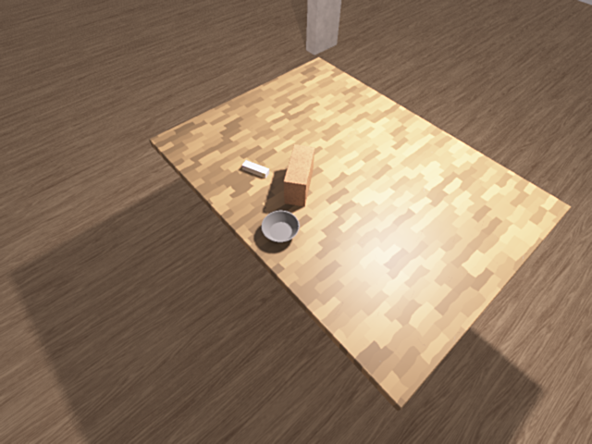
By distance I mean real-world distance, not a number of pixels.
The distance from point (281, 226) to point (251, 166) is 0.209 m.
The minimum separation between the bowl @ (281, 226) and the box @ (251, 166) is 0.138 m.
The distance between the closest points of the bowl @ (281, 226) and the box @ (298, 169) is 0.044 m.
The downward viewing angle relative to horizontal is 55 degrees.
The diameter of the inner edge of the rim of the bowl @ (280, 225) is 0.085 m.
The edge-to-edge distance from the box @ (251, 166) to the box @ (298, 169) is 0.062 m.
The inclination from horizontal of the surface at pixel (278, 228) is 0 degrees.
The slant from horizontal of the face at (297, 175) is 0 degrees.
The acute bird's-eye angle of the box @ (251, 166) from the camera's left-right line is 26 degrees.
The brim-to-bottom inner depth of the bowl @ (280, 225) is 0.023 m.
